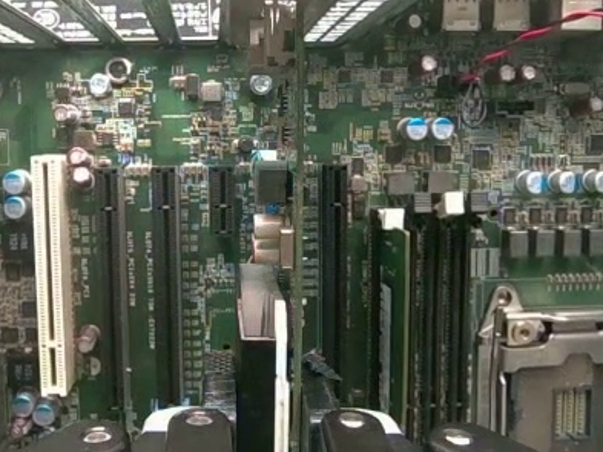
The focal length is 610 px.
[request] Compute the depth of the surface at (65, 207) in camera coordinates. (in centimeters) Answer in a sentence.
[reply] The surface at (65, 207) sits 20.8 centimetres from the camera.
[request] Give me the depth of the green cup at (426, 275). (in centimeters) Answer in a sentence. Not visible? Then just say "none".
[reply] none
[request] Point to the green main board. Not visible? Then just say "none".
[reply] (484, 117)
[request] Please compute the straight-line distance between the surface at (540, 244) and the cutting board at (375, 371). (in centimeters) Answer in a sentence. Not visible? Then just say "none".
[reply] none
